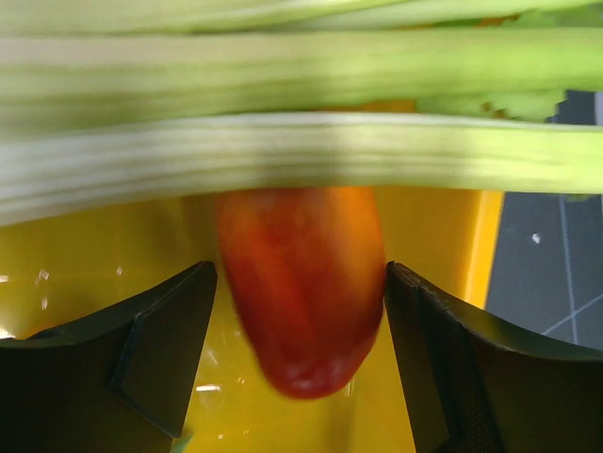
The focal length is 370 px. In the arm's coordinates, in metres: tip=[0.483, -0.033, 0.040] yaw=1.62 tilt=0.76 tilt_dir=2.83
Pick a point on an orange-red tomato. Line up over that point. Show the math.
Orange-red tomato: pixel (302, 249)
Spot straight below the gripper: (295, 270)
Error right in the picture: about -0.011 m
Error up in the picture: about 0.019 m
Picture right, in the arm's axes = (cos(yaw), sin(yaw)) = (cos(1.62), sin(1.62)) = (-0.049, 0.999)
Picture up, in the arm's axes = (-sin(yaw), cos(yaw)) = (-0.999, -0.049)
Move = error right * picture right + error up * picture up = -0.011 * (-0.049, 0.999) + 0.019 * (-0.999, -0.049) = (-0.018, -0.012) m
New position = tip + move = (0.483, -0.033) + (-0.018, -0.012) = (0.465, -0.045) m
Length of the move = sqrt((-0.018)^2 + (-0.012)^2) = 0.022 m
Already lined up (within 0.02 m)? 0.022 >= 0.02, so no
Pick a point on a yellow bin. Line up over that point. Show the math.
Yellow bin: pixel (68, 266)
Spot straight below the gripper: (295, 270)
Error right in the picture: about -0.084 m
Error up in the picture: about 0.004 m
Picture right, in the arm's axes = (cos(yaw), sin(yaw)) = (cos(1.62), sin(1.62)) = (-0.049, 0.999)
Picture up, in the arm's axes = (-sin(yaw), cos(yaw)) = (-0.999, -0.049)
Move = error right * picture right + error up * picture up = -0.084 * (-0.049, 0.999) + 0.004 * (-0.999, -0.049) = (0.000, -0.084) m
New position = tip + move = (0.483, -0.033) + (0.000, -0.084) = (0.483, -0.117) m
Length of the move = sqrt(0.000^2 + (-0.084)^2) = 0.084 m
Already lined up (within 0.02 m)? 0.084 >= 0.02, so no
